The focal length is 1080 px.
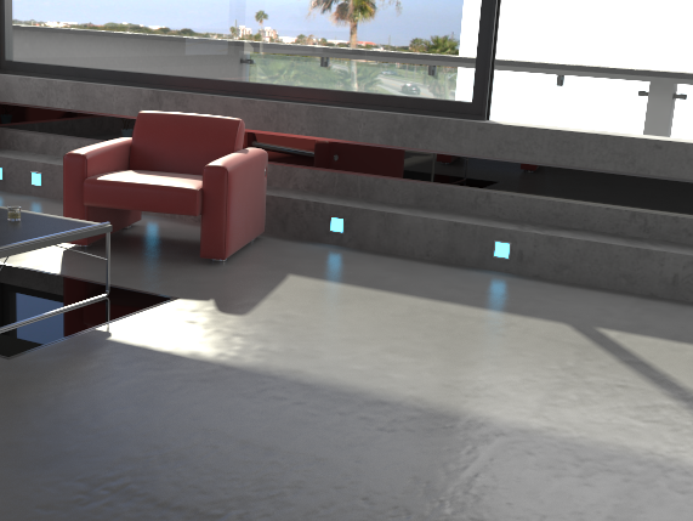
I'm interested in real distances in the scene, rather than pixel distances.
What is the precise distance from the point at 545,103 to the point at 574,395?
5.44m

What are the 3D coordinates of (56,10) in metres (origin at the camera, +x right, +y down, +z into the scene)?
(-2.56, -2.20, 9.45)

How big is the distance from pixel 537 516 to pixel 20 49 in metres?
7.50

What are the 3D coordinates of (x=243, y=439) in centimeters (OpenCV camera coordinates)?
(-41, 71, 426)

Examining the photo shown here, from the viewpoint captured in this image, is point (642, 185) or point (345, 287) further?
point (642, 185)

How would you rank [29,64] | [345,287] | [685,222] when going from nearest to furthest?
[345,287] → [685,222] → [29,64]

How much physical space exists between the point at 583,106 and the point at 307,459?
657cm

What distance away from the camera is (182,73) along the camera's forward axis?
29.5ft

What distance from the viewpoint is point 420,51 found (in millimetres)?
8062

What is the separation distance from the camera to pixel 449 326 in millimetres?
6055

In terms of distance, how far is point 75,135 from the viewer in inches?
369

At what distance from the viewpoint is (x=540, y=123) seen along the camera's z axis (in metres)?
10.1

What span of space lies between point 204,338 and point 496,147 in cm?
310

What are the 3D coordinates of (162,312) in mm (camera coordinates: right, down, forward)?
(-1026, 290, 5940)

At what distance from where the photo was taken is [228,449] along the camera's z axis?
163 inches

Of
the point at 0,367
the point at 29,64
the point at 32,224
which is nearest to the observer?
the point at 0,367

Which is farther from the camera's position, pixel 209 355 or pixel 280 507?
pixel 209 355

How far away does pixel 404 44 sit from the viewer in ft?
26.6

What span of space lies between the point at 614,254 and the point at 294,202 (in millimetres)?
2386

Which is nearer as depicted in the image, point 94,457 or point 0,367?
point 94,457

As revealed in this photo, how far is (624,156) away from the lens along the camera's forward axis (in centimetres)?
737

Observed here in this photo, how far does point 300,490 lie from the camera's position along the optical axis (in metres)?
3.84

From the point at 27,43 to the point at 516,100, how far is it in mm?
4504
